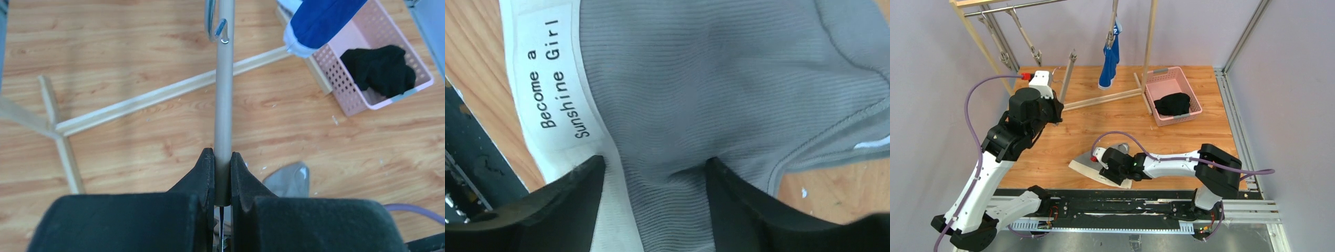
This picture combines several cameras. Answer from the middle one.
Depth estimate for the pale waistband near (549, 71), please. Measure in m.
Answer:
0.123 metres.
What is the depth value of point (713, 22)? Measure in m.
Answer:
0.117 metres.
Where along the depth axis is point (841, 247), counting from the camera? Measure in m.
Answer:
0.041 metres.
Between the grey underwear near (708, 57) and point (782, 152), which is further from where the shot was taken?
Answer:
Point (782, 152).
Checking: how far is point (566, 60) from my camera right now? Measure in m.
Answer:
0.121 metres.
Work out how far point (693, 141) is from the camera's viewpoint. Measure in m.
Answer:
0.138 metres.
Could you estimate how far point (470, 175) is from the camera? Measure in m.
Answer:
0.164 metres.
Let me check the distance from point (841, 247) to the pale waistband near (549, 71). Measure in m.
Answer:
0.117 metres.
